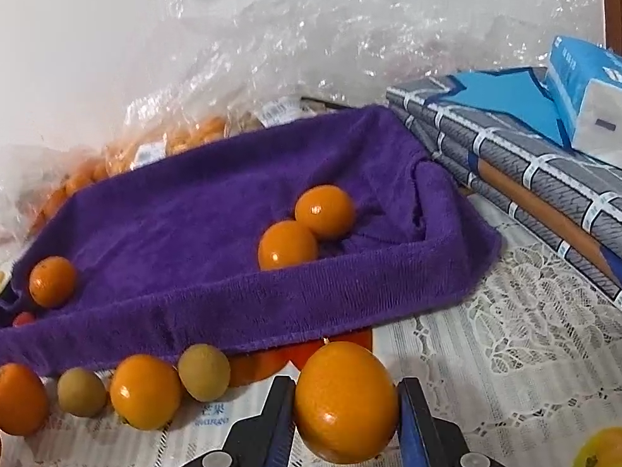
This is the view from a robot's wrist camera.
With respect to the tissue pack, where is the small orange fruit at 346,400 in depth from the camera: farther or closer?
Options: closer | farther
-> closer
In the picture, would the small orange fruit at 346,400 be moved right or left to get to the tissue pack?
Options: right | left
-> right
Which vertical direction in the image is the small orange fruit at 346,400 from the tissue pack? Answer up or down.
Options: down | up
-> down
Is the small orange fruit at 346,400 narrow enough to fit in the gripper, which opens to 0.05 metres?
Options: Yes | No
-> Yes
